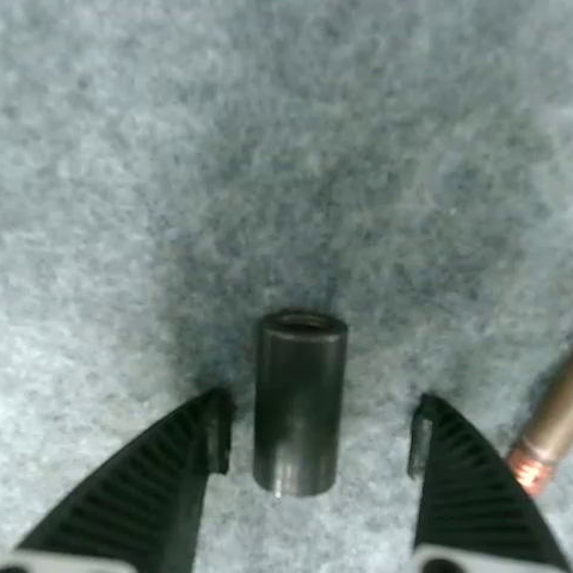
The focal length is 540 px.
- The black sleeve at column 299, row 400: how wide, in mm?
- about 20 mm
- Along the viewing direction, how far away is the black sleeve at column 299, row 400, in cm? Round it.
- about 12 cm
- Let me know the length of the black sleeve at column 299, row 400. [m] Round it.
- about 0.04 m
